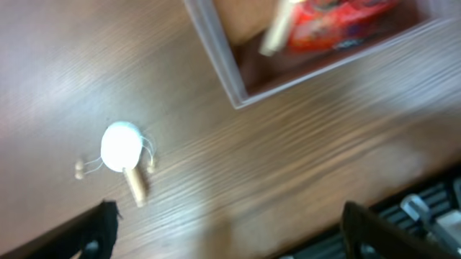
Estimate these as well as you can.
In the wrist view, how should the gripper be shifted to sit in line with the container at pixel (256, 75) in cm?
Answer:
right 3.2, up 0.6
Along the gripper's axis, how far is the container ahead of the jaws in cm? Just the number.
Answer:
21.6
